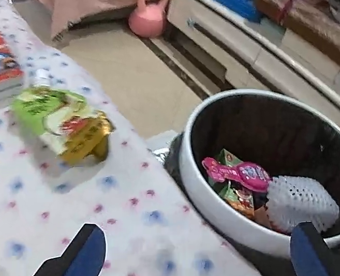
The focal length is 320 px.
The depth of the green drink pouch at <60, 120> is 27 cm.
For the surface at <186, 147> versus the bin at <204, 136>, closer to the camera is the surface at <186, 147>.
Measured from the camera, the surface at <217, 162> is 40 cm away.
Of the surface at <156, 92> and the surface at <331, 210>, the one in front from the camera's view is the surface at <331, 210>.
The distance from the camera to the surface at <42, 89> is 32 cm.
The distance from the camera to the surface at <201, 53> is 134 cm.
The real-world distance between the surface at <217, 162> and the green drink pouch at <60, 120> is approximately 20 cm.
